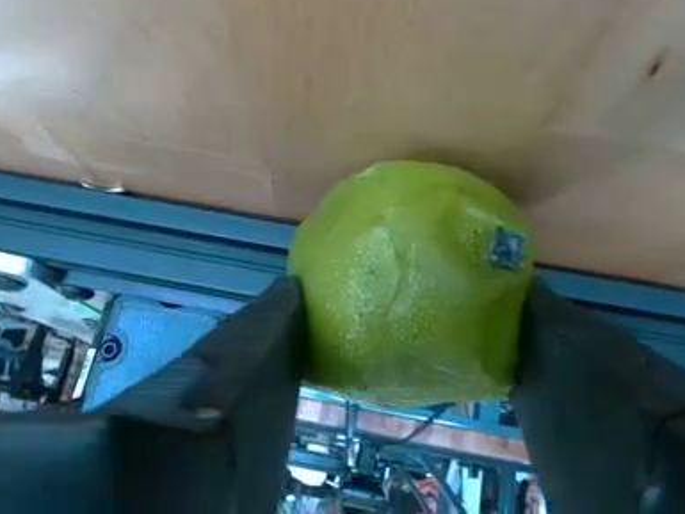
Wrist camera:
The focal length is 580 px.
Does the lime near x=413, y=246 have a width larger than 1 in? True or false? True.
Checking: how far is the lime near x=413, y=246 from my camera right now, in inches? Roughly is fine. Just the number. 4
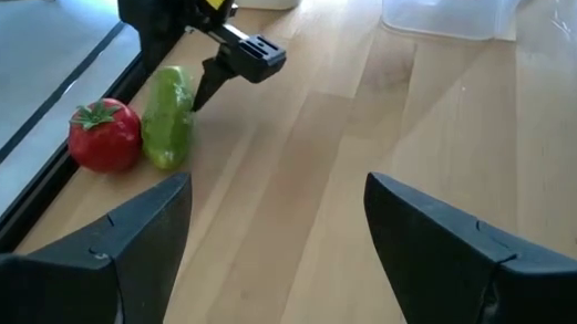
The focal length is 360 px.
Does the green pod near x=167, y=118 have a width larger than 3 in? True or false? False.
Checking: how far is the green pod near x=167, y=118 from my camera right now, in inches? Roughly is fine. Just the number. 13
